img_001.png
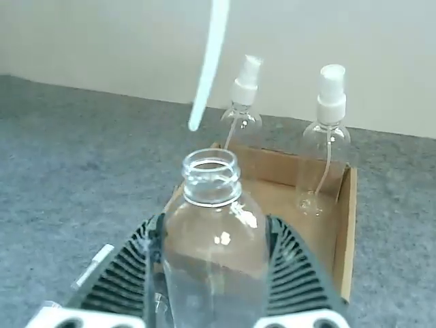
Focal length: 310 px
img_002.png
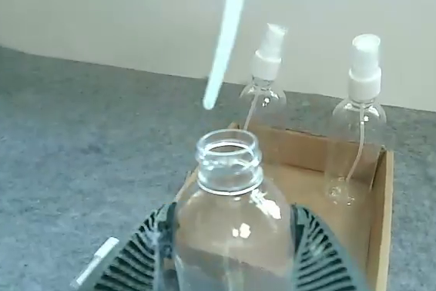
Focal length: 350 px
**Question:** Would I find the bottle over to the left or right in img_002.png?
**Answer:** right

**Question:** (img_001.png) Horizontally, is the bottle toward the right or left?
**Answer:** right

